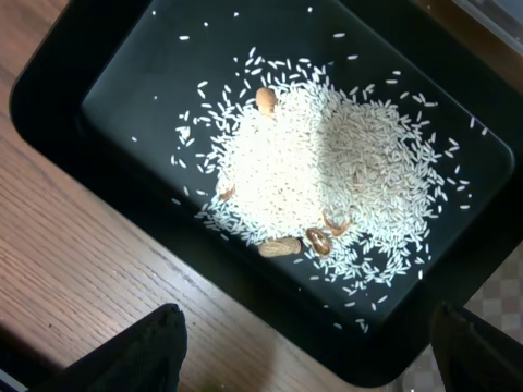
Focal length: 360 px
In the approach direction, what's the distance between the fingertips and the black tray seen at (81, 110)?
15.7 centimeters

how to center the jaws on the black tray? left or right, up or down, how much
left: 14.5 centimeters / up: 2.2 centimeters

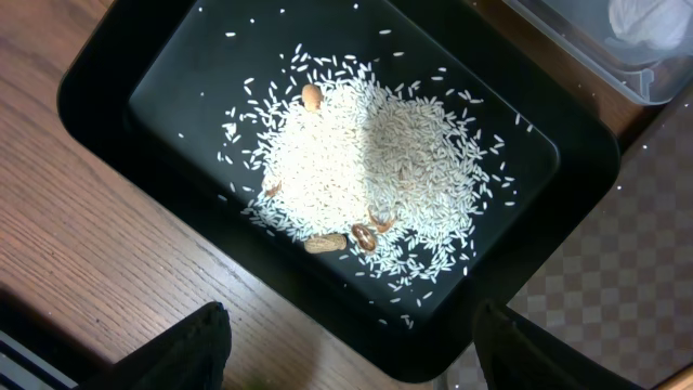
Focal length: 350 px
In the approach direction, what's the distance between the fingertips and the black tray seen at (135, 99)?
15.9 centimeters

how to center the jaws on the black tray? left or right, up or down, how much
left: 13.8 centimeters / up: 2.9 centimeters

